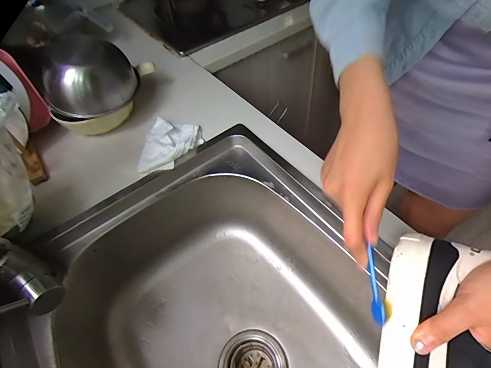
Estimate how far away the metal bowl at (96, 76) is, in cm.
52.1
